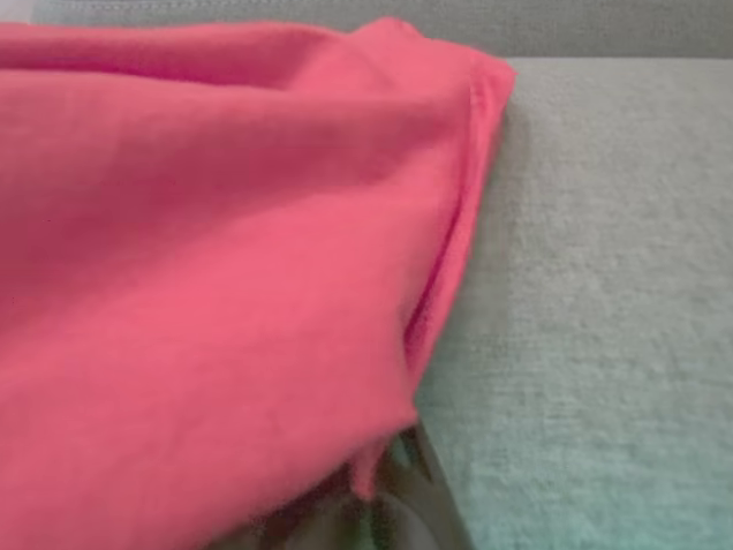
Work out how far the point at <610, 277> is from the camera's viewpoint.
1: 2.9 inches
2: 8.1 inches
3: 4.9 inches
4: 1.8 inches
3
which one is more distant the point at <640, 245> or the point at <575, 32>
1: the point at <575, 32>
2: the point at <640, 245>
1
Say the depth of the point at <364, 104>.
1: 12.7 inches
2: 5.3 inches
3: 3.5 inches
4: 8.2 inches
2
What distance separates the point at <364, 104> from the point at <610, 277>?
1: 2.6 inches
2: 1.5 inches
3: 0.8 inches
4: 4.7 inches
1
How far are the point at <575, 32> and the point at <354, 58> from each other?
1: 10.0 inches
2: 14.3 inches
1
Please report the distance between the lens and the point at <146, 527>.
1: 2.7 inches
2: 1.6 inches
1
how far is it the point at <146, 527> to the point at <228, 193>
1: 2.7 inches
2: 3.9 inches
1
